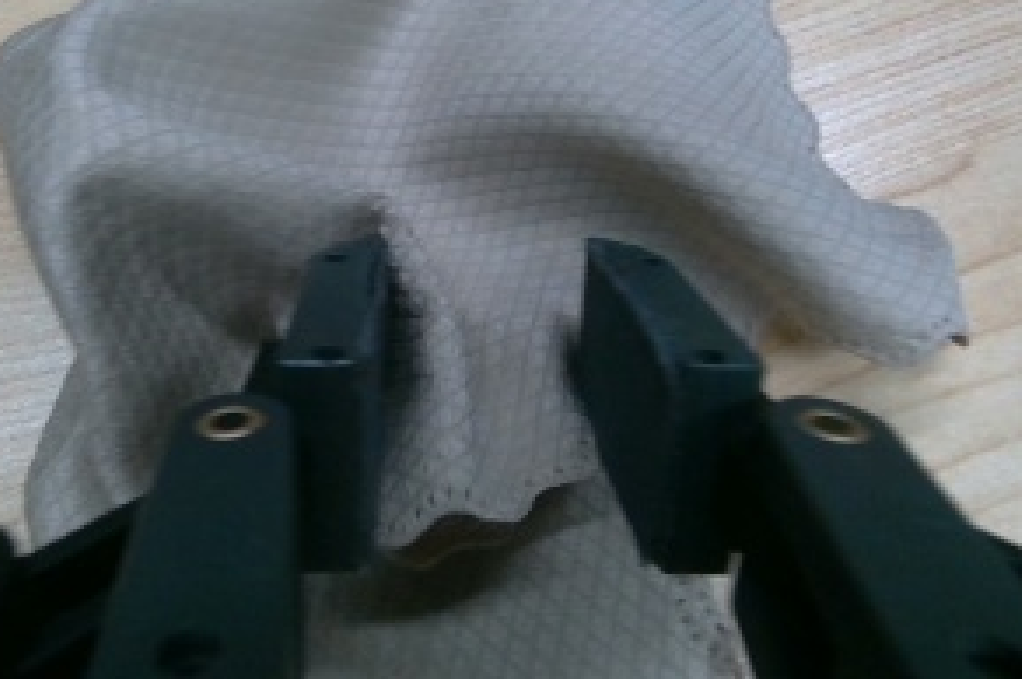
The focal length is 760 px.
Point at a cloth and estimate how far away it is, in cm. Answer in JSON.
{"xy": [439, 68], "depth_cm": 10.4}
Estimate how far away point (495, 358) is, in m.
0.10
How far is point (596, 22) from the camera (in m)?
0.10
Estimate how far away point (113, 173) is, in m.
0.09
